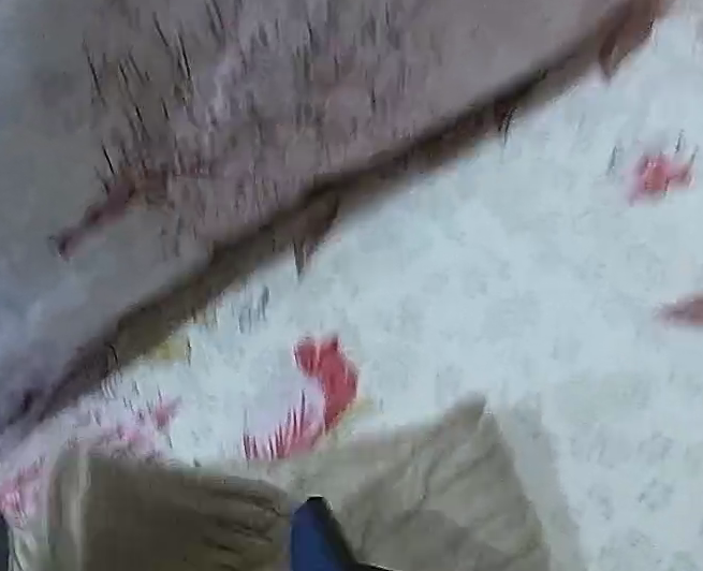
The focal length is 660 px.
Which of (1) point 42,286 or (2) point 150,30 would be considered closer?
(2) point 150,30

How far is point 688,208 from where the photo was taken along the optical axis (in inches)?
6.89

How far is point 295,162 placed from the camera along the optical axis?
211mm

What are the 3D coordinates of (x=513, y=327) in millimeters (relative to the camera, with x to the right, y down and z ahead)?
(46, 11, 183)

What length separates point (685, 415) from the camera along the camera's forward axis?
0.147 m

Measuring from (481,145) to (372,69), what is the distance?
51 millimetres

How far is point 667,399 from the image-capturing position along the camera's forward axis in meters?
0.151

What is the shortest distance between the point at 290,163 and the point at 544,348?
97mm

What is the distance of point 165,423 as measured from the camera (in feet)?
0.721

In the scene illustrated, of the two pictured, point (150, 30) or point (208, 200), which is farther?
point (208, 200)

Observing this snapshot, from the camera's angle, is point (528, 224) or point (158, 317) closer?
point (528, 224)

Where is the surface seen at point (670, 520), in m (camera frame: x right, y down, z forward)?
(0.078, 0.050, 0.135)

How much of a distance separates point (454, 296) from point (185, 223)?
0.299 feet

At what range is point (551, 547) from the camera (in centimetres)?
14.6

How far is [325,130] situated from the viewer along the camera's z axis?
0.669ft

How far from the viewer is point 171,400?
22.4 centimetres

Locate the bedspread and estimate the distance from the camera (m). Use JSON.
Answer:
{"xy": [636, 350], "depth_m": 0.162}
